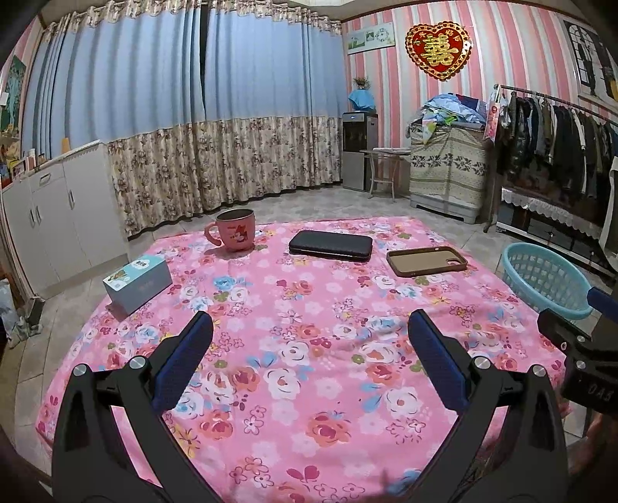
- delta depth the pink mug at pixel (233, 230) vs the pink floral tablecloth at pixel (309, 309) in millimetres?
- about 131 millimetres
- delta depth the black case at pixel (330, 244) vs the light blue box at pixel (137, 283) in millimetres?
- about 152 millimetres
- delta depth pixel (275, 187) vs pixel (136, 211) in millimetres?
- about 975 millimetres
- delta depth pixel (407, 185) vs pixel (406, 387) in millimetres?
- about 2416 millimetres
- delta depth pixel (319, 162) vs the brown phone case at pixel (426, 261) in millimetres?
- about 2588 millimetres
